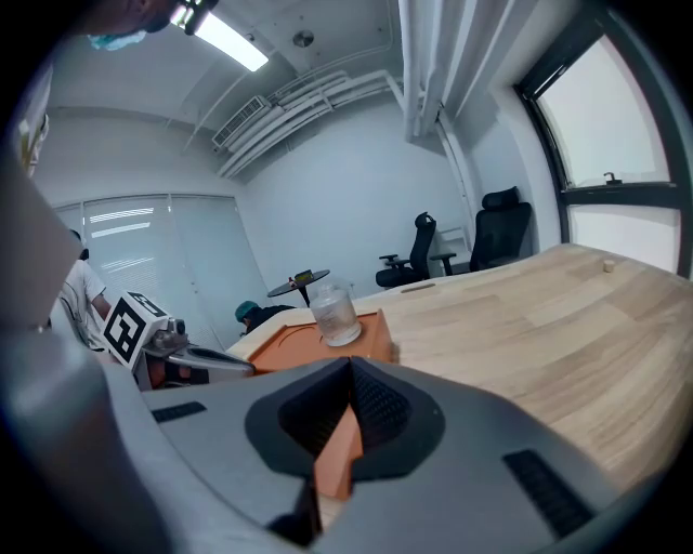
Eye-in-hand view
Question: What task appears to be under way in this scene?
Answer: A gripper appears to be in use for handling objects on a table, such as the clear container.

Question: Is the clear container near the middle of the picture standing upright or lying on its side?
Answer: Standing upright

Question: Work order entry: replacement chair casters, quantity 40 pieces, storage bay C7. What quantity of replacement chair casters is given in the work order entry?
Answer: The work order entry gives a quantity of 40 pieces.

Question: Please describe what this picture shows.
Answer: A wide-angle view from above a dark gripper shows a wooden table with a clear container on an orange tray-like object, in a white room with office chairs, a window and people in the background.

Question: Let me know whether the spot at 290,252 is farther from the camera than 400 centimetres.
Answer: No

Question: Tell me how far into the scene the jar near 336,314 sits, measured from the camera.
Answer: Around 24 centimetres

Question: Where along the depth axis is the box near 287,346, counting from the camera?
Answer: Around 30 centimetres

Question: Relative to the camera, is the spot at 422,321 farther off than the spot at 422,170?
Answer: No

